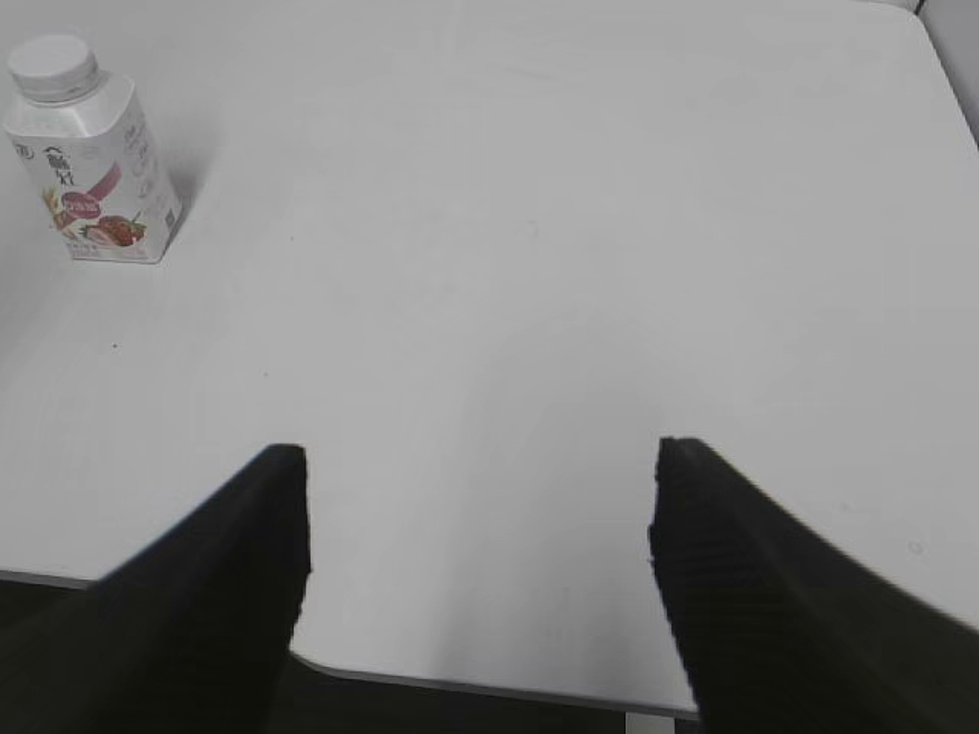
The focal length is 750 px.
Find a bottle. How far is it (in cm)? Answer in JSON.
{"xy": [77, 123], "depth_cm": 37.9}
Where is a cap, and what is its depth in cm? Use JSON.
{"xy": [52, 68], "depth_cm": 36.8}
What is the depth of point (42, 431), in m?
0.385
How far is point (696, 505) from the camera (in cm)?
10.1
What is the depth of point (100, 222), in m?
0.420
